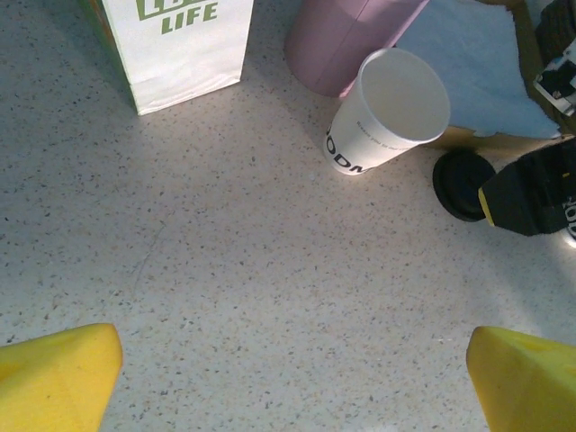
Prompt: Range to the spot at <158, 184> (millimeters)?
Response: About 321 millimeters.

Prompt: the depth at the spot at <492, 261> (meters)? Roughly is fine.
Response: The depth is 0.41 meters.

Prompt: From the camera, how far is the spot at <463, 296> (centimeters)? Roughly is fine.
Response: Roughly 38 centimeters from the viewpoint.

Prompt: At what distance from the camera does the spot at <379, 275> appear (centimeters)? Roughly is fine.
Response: Estimated at 36 centimeters.

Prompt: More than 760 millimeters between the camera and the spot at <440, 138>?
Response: no

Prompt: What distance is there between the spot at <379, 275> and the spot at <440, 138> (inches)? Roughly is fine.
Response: It comes to 7 inches.

